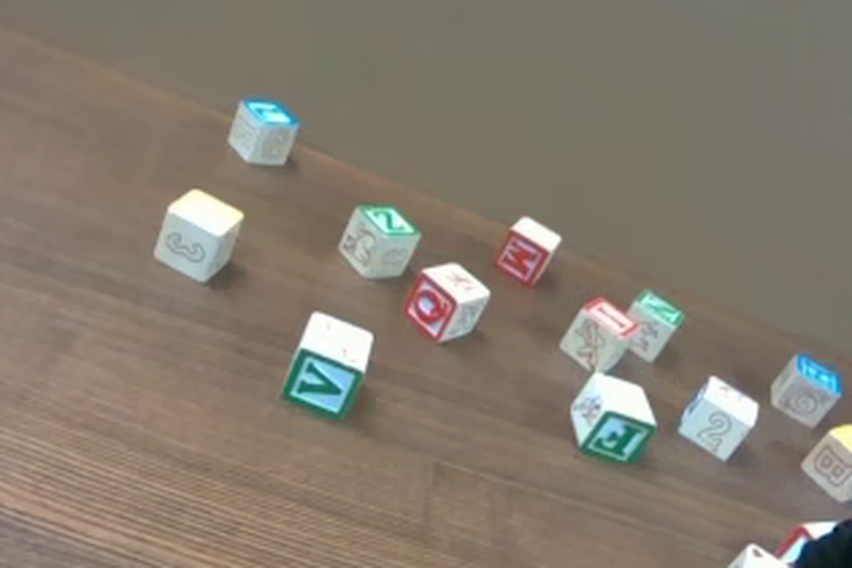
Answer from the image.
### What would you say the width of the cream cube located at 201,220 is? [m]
Around 0.035 metres across.

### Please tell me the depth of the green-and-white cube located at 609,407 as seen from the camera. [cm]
43.6 centimetres or so.

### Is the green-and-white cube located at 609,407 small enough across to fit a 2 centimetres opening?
No

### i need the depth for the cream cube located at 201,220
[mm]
Somewhere near 427 millimetres.

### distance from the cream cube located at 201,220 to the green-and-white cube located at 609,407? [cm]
Roughly 22.1 centimetres in a straight line.

